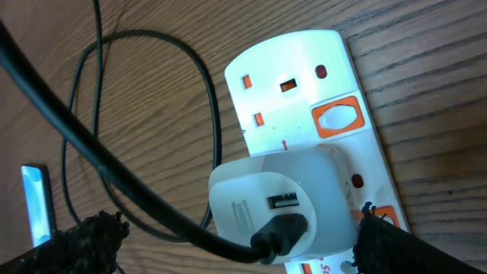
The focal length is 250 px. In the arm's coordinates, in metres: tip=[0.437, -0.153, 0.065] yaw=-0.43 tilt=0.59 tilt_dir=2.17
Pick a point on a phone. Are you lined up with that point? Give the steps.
Phone: at (36, 182)
Spot straight below the gripper: (256, 213)
Error right in the image: about -0.385 m
Error up in the image: about -0.069 m, after correcting for the viewing angle (in raw pixels, the point is above the landing spot)
Image right, in the arm's axes = (cos(yaw), sin(yaw)) = (cos(-0.43), sin(-0.43)) = (0.909, -0.417)
Image up, in the arm's axes = (-sin(yaw), cos(yaw)) = (0.417, 0.909)
Move = error right * image right + error up * image up = -0.385 * (0.909, -0.417) + (-0.069) * (0.417, 0.909) = (-0.379, 0.098) m
Goal = tip + move = (0.437, -0.153) + (-0.379, 0.098) = (0.058, -0.055) m
Length of the move = sqrt((-0.379)^2 + 0.098^2) = 0.391 m
Lined up (within 0.02 m)? 0.391 >= 0.02, so no
